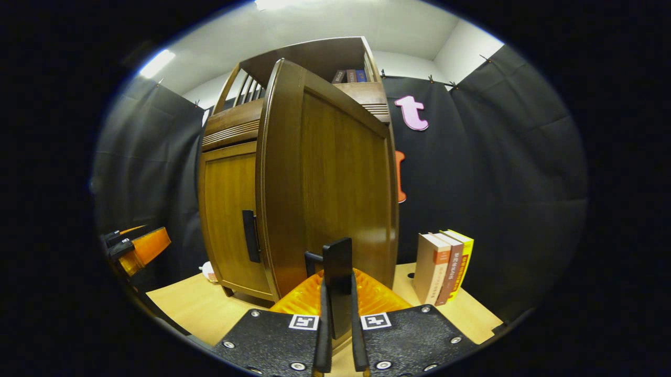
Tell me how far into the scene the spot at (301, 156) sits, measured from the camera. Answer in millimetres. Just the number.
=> 158
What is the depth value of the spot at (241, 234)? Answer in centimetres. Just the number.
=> 37.2
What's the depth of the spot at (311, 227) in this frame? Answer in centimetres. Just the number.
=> 16.3
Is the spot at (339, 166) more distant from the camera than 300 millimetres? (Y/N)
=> N.
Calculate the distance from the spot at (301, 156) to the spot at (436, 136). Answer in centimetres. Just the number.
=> 91.3
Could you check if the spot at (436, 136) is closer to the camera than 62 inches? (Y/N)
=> Y.
